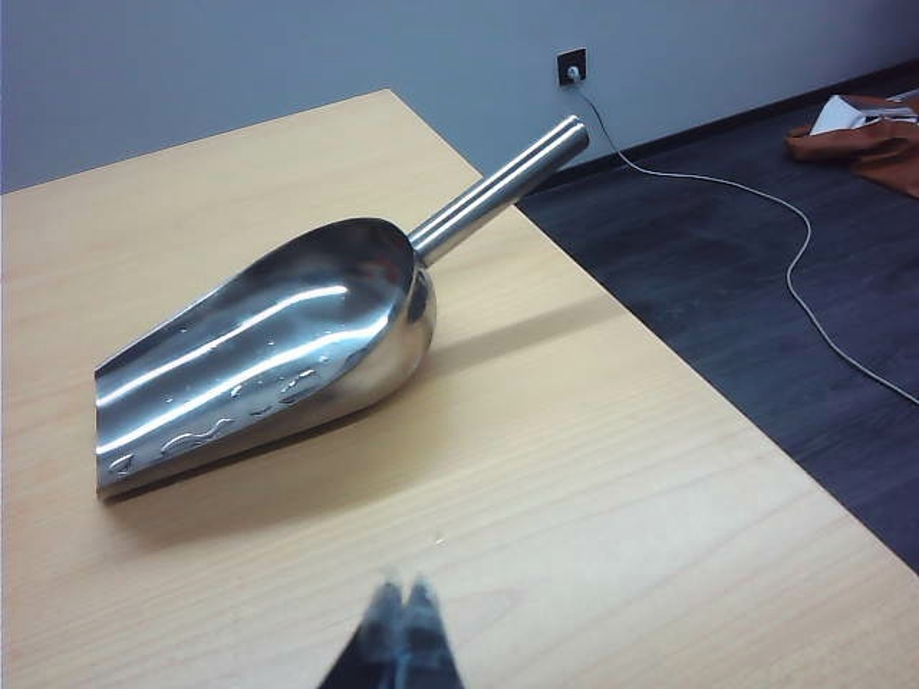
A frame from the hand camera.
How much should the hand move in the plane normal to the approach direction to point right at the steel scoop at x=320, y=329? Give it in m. Left: 0.067 metres; down: 0.078 metres
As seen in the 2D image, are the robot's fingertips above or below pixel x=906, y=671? Above
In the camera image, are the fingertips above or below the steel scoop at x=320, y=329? Below
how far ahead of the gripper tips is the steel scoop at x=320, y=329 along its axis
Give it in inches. 8.2 inches
